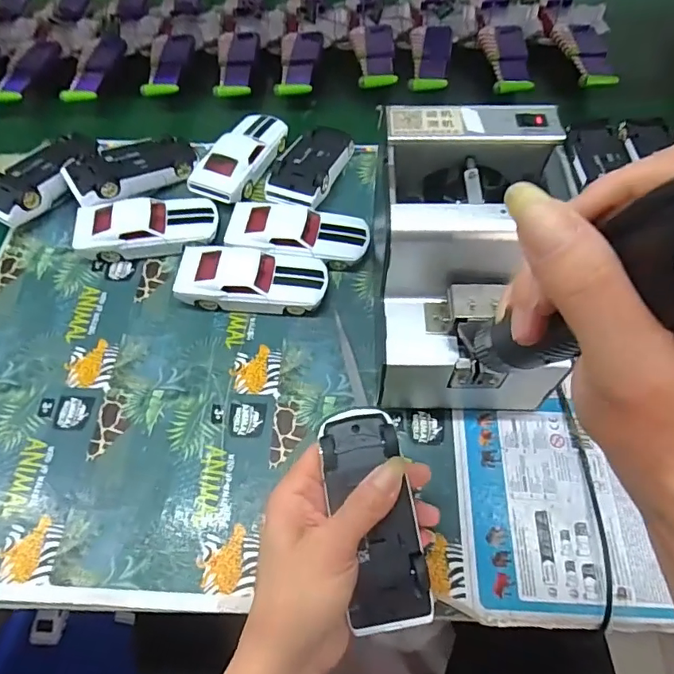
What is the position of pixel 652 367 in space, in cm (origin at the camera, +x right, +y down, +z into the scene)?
(8.8, 0.9, 13.7)

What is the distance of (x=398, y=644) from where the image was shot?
982 mm

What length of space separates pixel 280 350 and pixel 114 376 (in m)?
0.140

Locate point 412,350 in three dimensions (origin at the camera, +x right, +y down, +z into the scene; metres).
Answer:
(0.050, 0.009, 0.330)

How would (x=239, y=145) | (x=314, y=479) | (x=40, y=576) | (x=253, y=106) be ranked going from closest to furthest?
(x=314, y=479), (x=40, y=576), (x=239, y=145), (x=253, y=106)

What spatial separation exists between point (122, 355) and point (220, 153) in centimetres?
22.1

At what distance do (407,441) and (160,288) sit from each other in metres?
0.263

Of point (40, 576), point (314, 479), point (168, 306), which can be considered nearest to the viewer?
point (314, 479)

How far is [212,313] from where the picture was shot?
0.442 metres

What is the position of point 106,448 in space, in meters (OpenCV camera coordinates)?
(-0.180, 0.087, 0.384)

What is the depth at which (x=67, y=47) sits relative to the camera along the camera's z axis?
617 millimetres

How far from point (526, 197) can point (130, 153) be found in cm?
45.6

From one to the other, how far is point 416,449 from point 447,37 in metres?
0.515

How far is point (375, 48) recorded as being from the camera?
590mm

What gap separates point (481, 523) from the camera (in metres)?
0.351

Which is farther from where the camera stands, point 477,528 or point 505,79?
point 505,79

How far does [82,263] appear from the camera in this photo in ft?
1.548

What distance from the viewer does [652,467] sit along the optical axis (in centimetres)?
17.8

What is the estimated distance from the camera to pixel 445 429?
1.260 feet

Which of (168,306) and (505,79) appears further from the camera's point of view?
(505,79)

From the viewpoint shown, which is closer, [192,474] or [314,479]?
[314,479]

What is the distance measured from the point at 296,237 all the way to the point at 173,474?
0.222 metres

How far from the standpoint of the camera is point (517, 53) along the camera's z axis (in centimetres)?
58.9
